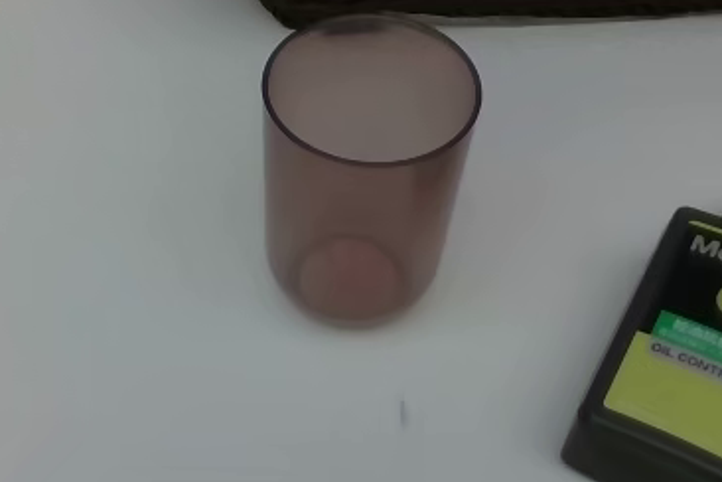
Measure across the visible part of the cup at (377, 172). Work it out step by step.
True span ≈ 6.4 cm
Endpoints: (265, 172), (460, 172)
Span in the image = 460 − 265 = 195 px
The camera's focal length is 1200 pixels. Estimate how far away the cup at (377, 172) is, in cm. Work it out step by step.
Distance = focal length × true span ÷ span in the image = 1200 × 6.4 ÷ 195 = 39.4 cm
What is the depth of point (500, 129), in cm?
51.5
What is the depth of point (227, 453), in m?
0.418
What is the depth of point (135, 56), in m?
0.545
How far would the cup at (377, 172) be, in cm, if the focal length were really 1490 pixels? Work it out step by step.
Distance = focal length × true span ÷ span in the image = 1490 × 6.4 ÷ 195 = 48.9 cm
